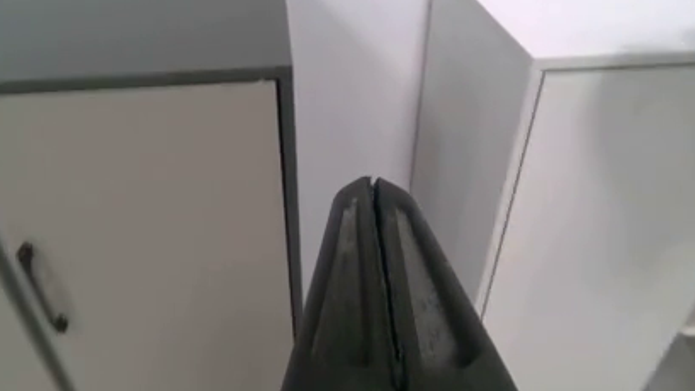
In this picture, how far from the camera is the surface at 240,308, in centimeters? 45.7 cm
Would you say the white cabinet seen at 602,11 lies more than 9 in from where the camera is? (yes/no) yes
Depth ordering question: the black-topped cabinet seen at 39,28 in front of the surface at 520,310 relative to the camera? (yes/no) yes
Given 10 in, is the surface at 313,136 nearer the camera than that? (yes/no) no
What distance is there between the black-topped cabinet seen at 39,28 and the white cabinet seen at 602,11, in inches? 16.5 in
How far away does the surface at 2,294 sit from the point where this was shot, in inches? 16.4 in
